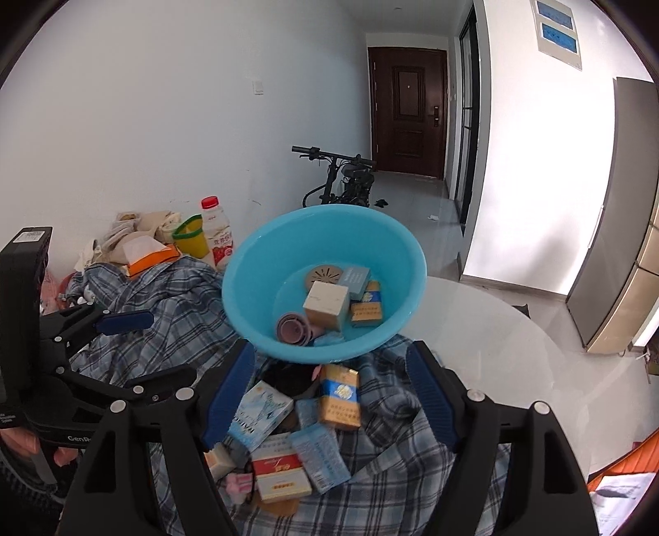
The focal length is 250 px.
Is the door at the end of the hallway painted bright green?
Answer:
No, the door at the end of the hallway is dark brown.
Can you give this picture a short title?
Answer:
Tabletop clutter in a bright home
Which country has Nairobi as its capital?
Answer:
Kenya
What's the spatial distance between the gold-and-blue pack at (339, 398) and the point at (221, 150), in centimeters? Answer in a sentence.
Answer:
In the real scene, the gold-and-blue pack at (339, 398) and the point at (221, 150) are separated by 116.6cm, point to point.
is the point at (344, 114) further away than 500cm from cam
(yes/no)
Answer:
No.
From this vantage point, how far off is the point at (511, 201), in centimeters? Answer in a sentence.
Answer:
The point at (511, 201) appears at a camera distance of 118.6cm.
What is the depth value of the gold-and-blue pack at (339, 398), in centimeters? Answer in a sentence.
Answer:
The depth of the gold-and-blue pack at (339, 398) is 29.4cm.
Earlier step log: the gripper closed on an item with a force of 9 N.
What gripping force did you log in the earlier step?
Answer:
The logged gripping force was 9 N.
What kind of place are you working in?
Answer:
You are in a home interior with white walls and a shiny tiled floor.
